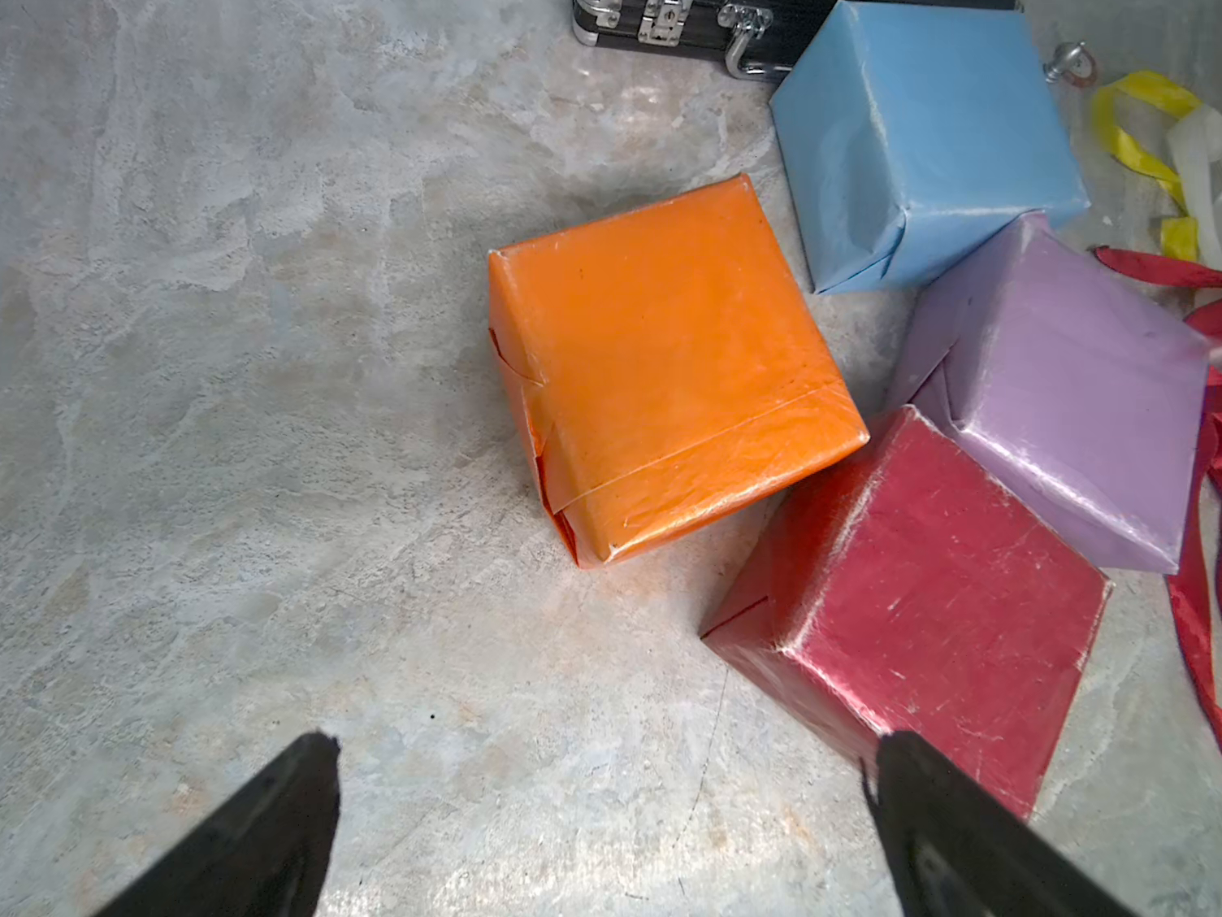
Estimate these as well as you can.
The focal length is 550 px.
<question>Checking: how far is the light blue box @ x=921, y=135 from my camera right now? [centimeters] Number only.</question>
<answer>29.3</answer>
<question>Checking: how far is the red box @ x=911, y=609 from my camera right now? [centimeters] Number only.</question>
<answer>23.7</answer>
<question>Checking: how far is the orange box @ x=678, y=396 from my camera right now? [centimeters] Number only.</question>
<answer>23.1</answer>
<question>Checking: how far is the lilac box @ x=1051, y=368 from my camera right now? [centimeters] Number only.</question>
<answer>27.7</answer>
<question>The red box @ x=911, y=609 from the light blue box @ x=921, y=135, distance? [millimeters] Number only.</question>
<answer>232</answer>
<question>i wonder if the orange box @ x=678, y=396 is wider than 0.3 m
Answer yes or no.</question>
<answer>No</answer>
